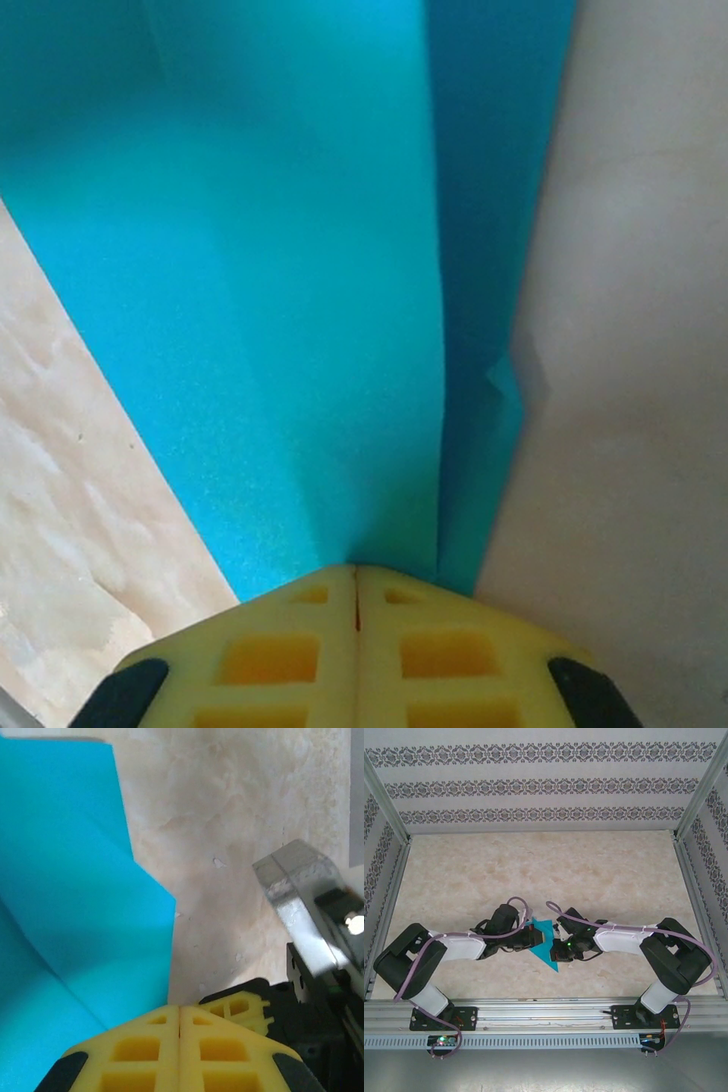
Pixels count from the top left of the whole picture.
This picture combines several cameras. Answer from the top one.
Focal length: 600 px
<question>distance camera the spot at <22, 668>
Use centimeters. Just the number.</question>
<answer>17.7</answer>
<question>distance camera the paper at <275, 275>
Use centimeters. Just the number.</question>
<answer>7.9</answer>
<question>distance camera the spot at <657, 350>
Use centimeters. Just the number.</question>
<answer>6.1</answer>
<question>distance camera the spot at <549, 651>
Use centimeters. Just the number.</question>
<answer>6.6</answer>
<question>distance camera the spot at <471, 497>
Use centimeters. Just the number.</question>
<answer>7.5</answer>
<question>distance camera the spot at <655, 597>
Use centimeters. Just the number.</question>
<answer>6.9</answer>
